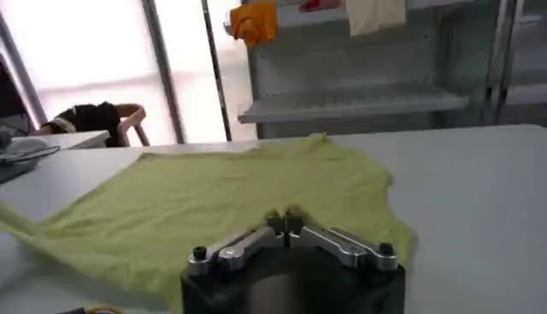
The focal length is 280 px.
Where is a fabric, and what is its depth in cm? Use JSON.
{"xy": [374, 15], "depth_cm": 98.4}
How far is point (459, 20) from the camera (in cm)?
121.0
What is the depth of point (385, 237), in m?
0.30
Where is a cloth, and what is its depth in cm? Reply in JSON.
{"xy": [181, 200], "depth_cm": 44.1}
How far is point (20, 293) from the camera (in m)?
0.29
